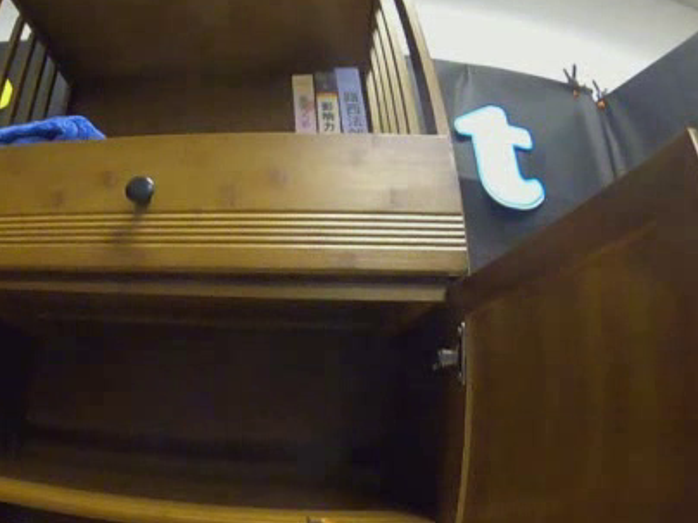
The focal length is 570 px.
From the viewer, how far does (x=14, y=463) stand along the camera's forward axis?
1.784 feet

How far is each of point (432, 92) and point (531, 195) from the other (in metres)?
0.668

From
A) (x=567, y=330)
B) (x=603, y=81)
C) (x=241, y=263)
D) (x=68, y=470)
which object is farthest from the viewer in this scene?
(x=603, y=81)

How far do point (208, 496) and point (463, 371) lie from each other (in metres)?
0.310

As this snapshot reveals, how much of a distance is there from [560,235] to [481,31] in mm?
1802

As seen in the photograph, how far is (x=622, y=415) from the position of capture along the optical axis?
0.809ft

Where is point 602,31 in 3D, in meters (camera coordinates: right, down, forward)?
(1.169, -1.063, 2.020)

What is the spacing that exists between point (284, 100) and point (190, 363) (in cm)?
53.9

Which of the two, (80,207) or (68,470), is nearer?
(80,207)

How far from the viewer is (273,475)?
72.9 centimetres

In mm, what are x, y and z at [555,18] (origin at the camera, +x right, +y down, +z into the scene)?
(929, -1085, 1977)

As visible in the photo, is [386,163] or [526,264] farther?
[386,163]

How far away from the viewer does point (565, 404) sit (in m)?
0.298

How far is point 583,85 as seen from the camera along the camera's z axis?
133.3 cm

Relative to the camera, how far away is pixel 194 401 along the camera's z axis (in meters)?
0.757

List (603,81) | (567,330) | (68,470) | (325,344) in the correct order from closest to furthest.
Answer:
(567,330) < (68,470) < (325,344) < (603,81)

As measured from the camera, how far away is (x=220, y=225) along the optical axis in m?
0.460

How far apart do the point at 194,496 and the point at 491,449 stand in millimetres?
322

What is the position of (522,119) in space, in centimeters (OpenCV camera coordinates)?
(43.1, -36.8, 124.3)

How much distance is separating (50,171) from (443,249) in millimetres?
368

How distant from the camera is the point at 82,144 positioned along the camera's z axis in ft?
1.574

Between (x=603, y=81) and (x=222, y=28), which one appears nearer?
(x=222, y=28)

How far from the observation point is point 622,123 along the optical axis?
4.022 ft
